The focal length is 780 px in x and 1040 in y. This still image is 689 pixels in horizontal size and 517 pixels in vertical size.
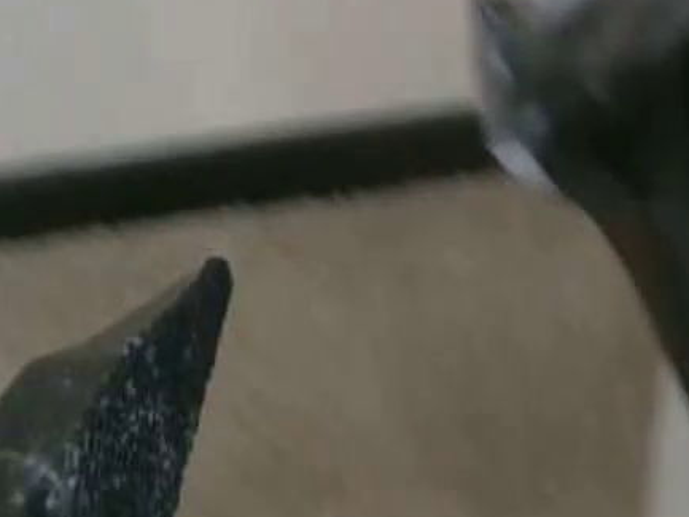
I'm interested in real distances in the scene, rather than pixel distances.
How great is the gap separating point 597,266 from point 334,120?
22.5 centimetres

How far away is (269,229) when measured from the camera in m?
0.617

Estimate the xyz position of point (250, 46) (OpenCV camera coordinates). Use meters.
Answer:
(-0.067, -0.118, 0.592)

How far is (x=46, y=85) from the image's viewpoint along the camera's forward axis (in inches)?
23.69

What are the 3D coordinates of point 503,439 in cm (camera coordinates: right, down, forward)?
(10.3, 8.8, 49.5)

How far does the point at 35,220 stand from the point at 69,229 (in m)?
0.028

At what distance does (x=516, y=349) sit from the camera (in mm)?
530

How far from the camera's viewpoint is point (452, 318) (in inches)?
21.62

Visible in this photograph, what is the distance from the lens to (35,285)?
2.006ft

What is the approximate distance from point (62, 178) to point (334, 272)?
8.76 inches

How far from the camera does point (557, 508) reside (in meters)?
0.466

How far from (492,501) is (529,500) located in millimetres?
23

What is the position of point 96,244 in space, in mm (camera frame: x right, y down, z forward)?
(-183, -9, 628)

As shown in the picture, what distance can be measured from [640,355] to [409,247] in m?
0.180

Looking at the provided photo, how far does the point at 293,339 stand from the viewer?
0.557m

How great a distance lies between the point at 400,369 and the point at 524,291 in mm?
103

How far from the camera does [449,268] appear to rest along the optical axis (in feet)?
1.885

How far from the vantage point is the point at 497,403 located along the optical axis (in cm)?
51.0
